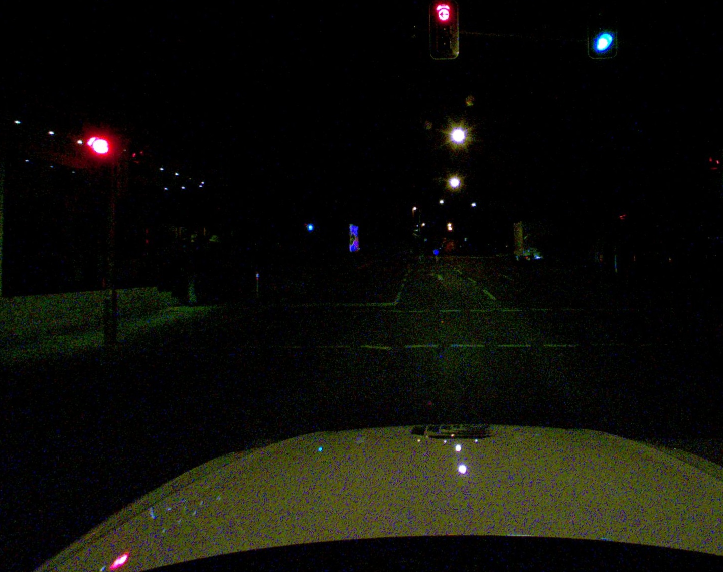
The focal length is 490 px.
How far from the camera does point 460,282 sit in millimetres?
19365

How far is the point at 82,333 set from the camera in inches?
369

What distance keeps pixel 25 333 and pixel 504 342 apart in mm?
7599

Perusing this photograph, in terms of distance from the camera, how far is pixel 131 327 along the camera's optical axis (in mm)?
9717

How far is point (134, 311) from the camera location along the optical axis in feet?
37.5

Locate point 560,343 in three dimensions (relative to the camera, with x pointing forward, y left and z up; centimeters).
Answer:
(714, -308, -89)

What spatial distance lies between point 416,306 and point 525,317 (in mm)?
3100

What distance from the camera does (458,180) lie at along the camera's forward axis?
1858 inches

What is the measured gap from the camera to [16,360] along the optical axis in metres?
7.34

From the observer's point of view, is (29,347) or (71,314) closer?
(29,347)

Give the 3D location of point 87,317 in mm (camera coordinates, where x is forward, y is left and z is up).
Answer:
(10125, 4900, -530)

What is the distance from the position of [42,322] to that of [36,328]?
0.15 m

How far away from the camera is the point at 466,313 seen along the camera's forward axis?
10.7 m

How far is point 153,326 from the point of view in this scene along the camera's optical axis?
10.0 metres

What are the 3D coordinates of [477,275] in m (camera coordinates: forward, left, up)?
(23.33, -5.87, 0.47)

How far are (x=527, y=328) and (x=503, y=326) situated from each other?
450 millimetres

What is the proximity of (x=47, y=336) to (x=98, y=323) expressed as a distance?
3.93 ft

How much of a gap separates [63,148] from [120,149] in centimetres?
114

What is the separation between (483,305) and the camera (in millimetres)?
11988
